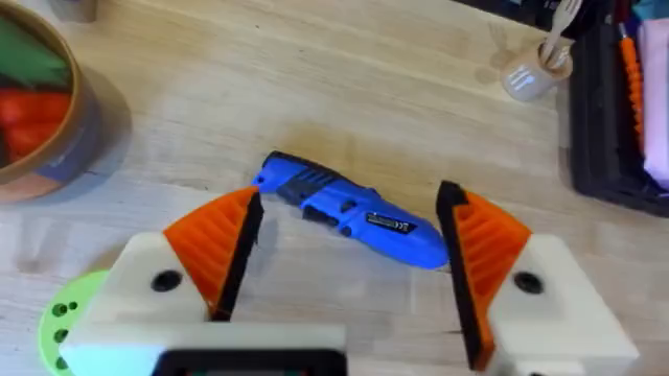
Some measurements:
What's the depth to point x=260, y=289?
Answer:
roughly 360 mm
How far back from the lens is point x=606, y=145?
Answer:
roughly 465 mm
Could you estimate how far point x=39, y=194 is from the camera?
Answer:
roughly 305 mm
